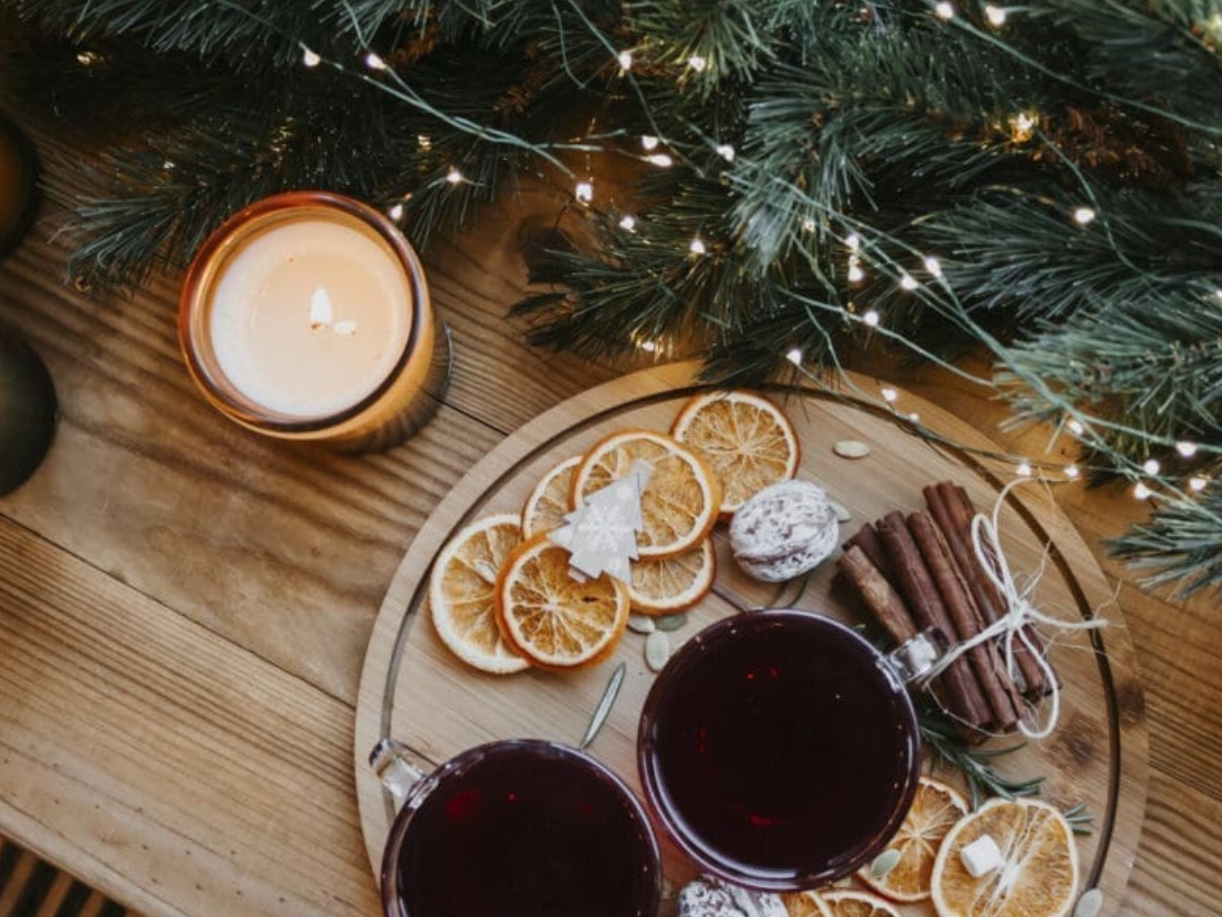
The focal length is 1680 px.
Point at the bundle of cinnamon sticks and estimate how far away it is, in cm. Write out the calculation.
Location: (947, 602)
Endpoints: (889, 516), (1020, 718)
Size in the image = √((1020 - 889)² + (718 - 516)²) = 241 px
True size ≈ 8.2 cm
Distance = focal length · true size / size in the image = 1680 · 8.2 / 241 = 57.2 cm
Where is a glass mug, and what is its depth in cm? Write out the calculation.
Location: (782, 746)
Endpoints: (657, 814), (936, 660)
Size in the image = √((936 - 657)² + (814 - 660)²) = 319 px
True size ≈ 10.4 cm
Distance = focal length · true size / size in the image = 1680 · 10.4 / 319 = 54.8 cm
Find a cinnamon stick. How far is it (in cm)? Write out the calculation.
Location: (965, 621)
Endpoints: (918, 514), (1012, 724)
Size in the image = √((1012 - 918)² + (724 - 514)²) = 230 px
True size ≈ 7.9 cm
Distance = focal length · true size / size in the image = 1680 · 7.9 / 230 = 57.7 cm
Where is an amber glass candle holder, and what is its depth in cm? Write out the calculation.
Location: (315, 323)
Endpoints: (209, 240), (430, 413)
Size in the image = √((430 - 209)² + (413 - 240)²) = 281 px
True size ≈ 9.4 cm
Distance = focal length · true size / size in the image = 1680 · 9.4 / 281 = 56.2 cm
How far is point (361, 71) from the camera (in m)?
0.549
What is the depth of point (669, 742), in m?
0.551
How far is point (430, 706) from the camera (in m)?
0.579
